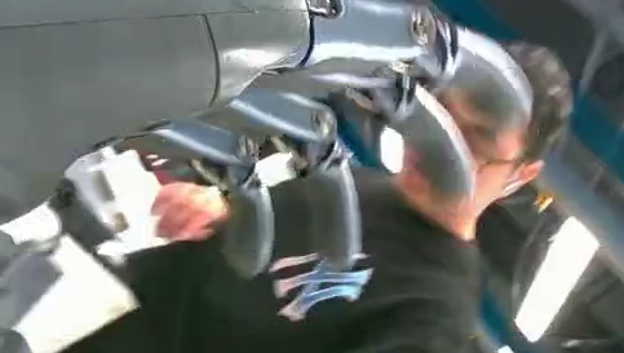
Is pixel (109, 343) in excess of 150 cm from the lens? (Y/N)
N
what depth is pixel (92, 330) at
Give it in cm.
73.0 cm
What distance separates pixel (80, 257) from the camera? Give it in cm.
64.0 cm
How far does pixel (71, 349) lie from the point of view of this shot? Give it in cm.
73.4 cm
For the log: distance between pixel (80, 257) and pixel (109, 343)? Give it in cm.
14.4 cm
